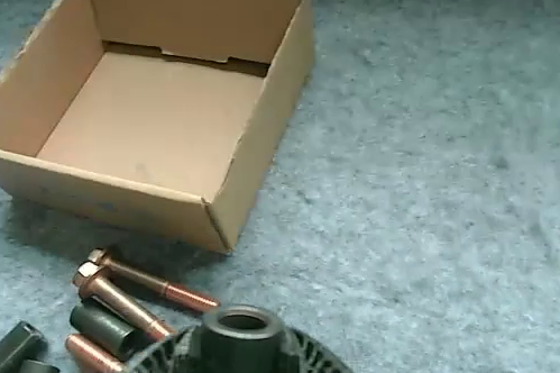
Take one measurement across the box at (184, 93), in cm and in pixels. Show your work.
Actual span ~ 16.1 cm
Edges: (23, 47), (286, 123)
Span in pixels = sqrt((286 - 23)**2 + (123 - 47)**2) = 274 px
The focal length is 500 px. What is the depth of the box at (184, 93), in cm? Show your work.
Distance = focal length * actual span / span in pixels = 500 * 16.1 / 274 = 29.4 cm
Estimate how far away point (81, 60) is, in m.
0.338
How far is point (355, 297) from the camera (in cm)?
24.5
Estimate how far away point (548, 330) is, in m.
0.224
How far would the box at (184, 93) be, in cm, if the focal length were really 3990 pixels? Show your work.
Distance = focal length * actual span / span in pixels = 3990 * 16.1 / 274 = 234.4 cm
